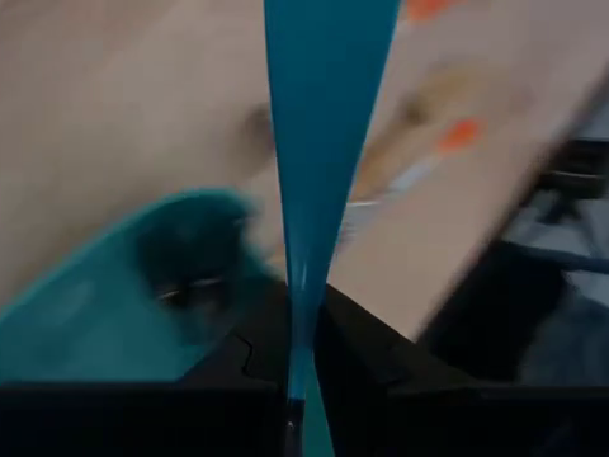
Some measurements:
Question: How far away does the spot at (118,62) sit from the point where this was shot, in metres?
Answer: About 0.195 m.

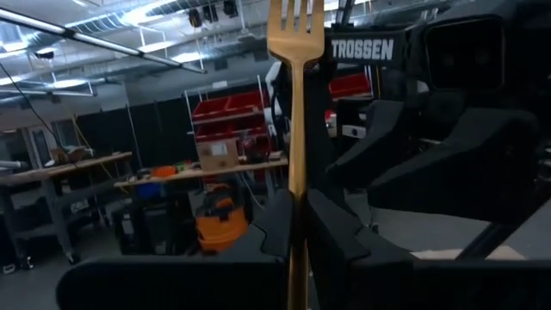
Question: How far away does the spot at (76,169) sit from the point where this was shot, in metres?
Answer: About 3.114 m.

